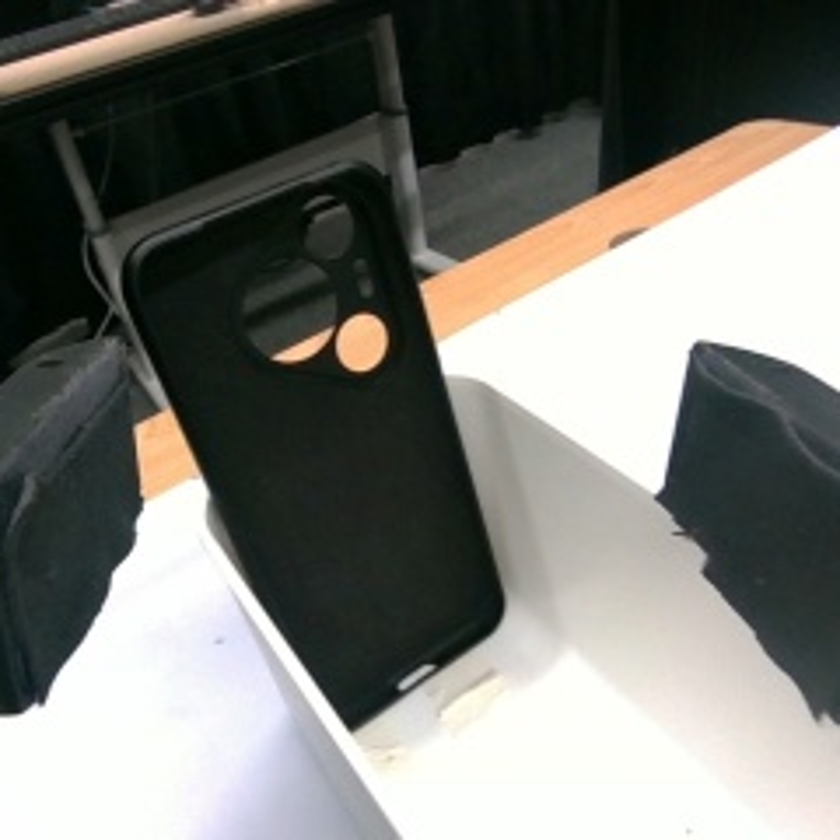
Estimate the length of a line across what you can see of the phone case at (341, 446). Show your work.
True size ≈ 7.7 cm
Endpoints: (211, 496), (450, 405)
Size in pixels = √((450 − 211)² + (496 − 405)²) = 256 px
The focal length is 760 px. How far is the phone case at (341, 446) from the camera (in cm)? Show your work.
Depth = focal length × true size ÷ size in pixels = 760 × 7.7 ÷ 256 = 22.9 cm
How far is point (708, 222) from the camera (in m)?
0.492
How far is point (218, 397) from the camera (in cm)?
20.3
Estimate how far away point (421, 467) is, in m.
0.237
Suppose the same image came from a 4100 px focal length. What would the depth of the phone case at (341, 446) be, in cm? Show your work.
Depth = focal length × true size ÷ size in pixels = 4100 × 7.7 ÷ 256 = 123.3 cm
